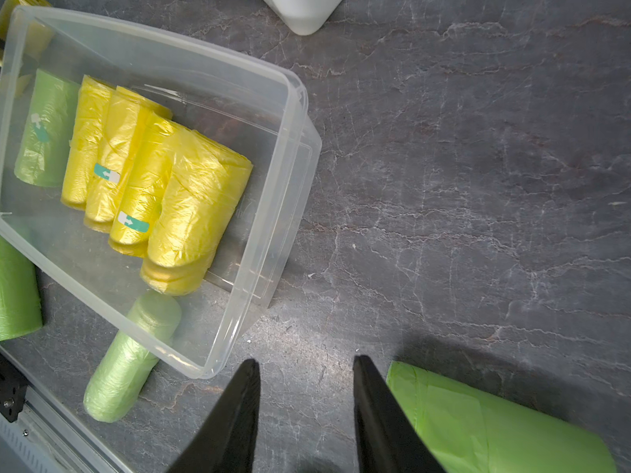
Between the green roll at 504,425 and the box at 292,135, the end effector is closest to the box.
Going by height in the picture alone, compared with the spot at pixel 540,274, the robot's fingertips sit lower.
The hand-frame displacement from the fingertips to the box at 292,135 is 0.009 m to the left, 0.064 m up and 0.103 m forward.
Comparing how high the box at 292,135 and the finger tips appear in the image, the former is higher.
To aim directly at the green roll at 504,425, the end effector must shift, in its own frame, down.
